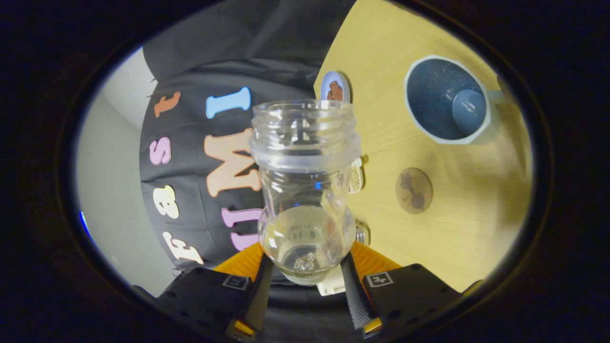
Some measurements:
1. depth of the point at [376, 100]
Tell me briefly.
The estimated depth of the point at [376, 100] from the camera is 10.9 inches.
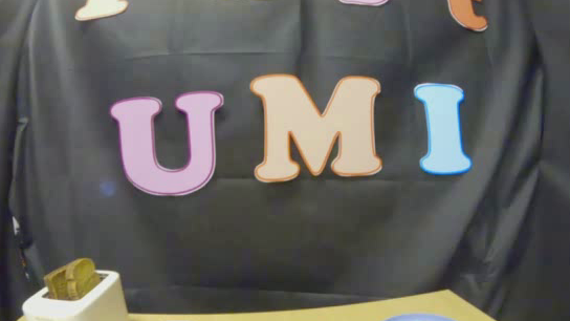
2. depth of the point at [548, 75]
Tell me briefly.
The estimated depth of the point at [548, 75] from the camera is 38.0 inches.
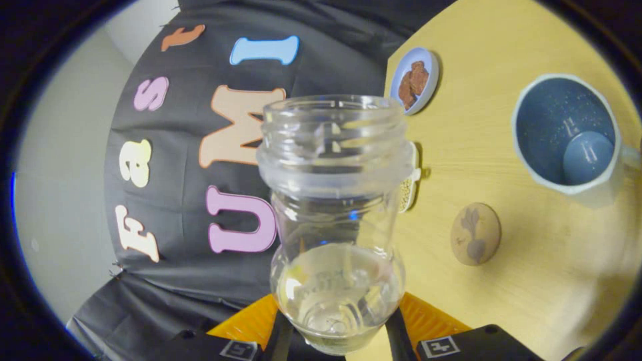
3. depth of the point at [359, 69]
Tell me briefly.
The estimated depth of the point at [359, 69] from the camera is 28.4 inches.
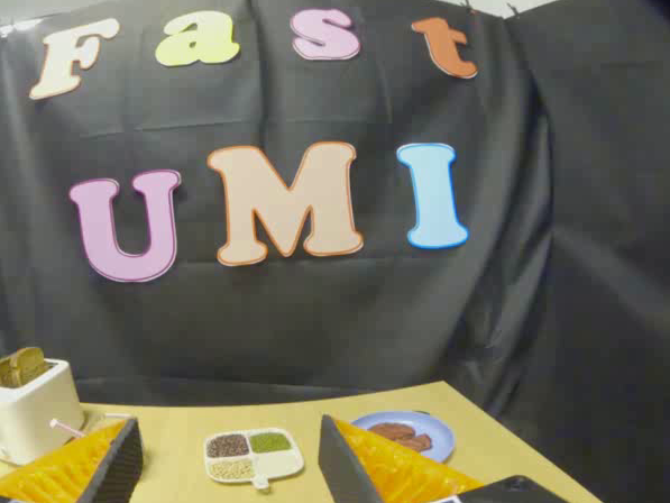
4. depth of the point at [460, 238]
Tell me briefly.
The estimated depth of the point at [460, 238] from the camera is 37.4 inches.
